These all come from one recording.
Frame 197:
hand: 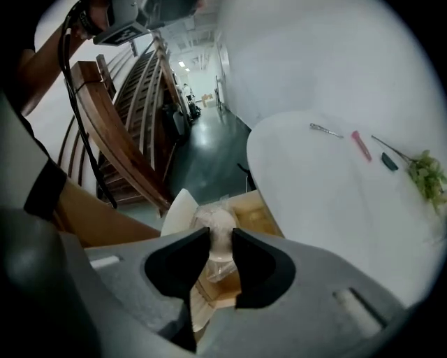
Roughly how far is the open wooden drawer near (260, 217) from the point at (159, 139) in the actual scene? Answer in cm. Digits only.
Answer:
155.2
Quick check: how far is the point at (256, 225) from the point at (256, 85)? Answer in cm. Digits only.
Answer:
156.9
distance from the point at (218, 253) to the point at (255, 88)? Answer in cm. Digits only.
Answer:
169.4
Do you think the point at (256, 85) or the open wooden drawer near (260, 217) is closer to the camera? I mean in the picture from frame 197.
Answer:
open wooden drawer near (260, 217)
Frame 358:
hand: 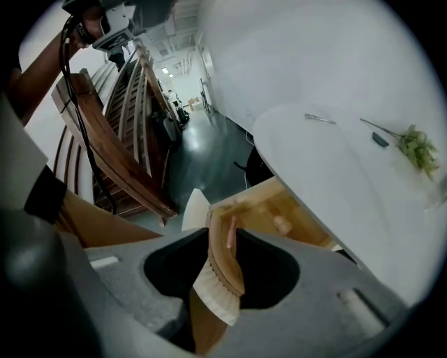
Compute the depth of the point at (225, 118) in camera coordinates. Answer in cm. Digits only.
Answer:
264.4
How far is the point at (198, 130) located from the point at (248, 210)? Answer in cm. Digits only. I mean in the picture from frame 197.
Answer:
251.9
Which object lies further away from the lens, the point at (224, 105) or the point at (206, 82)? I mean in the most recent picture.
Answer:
point at (206, 82)
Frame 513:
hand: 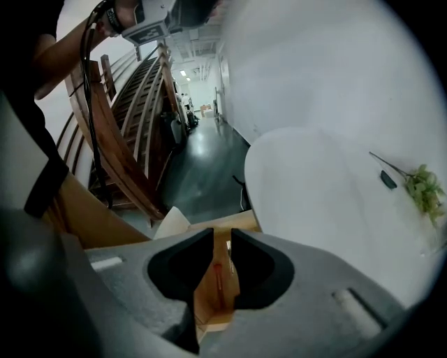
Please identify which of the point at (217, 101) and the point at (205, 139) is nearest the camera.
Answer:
point at (205, 139)
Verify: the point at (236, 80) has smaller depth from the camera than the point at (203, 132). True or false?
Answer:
true
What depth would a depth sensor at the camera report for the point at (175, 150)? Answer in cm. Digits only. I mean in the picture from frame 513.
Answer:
193.1
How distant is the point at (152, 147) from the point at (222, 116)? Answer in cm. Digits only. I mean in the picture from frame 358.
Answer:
228.6
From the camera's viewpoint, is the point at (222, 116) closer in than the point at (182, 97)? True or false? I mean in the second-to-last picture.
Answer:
true
